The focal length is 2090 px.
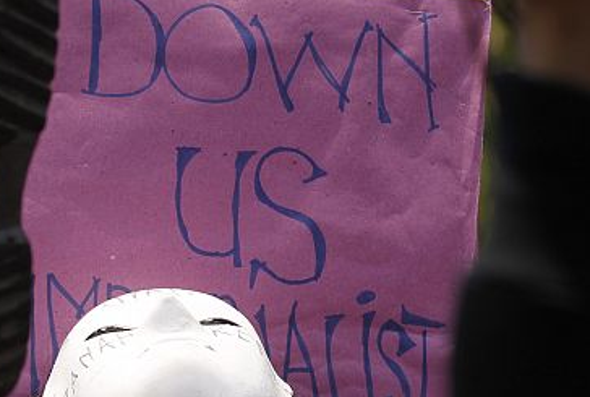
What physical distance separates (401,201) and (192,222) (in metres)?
0.31

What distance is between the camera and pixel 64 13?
317cm

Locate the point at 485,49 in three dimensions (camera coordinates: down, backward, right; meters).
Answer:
(-0.22, -3.06, 0.28)

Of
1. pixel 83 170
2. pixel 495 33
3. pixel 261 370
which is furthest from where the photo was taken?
pixel 495 33

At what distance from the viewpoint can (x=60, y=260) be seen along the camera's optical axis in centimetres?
301

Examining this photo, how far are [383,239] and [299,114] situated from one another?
229 millimetres

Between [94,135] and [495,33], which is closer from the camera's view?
[94,135]

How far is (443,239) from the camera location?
310 cm

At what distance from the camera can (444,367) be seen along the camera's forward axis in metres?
3.05

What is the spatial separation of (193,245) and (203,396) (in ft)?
1.87

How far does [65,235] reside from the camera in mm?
3023

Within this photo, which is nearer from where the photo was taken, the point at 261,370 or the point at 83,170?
the point at 261,370

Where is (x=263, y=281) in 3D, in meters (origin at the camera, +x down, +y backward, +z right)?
(0.12, -3.05, -0.05)

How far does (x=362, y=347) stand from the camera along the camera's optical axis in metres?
3.06

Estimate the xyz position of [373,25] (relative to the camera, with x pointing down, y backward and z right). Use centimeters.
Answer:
(-26, -318, 12)

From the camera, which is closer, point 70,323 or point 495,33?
point 70,323

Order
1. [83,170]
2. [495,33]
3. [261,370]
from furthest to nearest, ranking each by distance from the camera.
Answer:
1. [495,33]
2. [83,170]
3. [261,370]

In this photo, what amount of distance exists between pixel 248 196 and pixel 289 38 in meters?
0.26

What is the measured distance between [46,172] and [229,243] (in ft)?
0.94

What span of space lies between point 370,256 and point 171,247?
294mm

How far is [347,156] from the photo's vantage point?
3124 millimetres

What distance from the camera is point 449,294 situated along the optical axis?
3.10m

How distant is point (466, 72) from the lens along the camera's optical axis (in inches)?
124
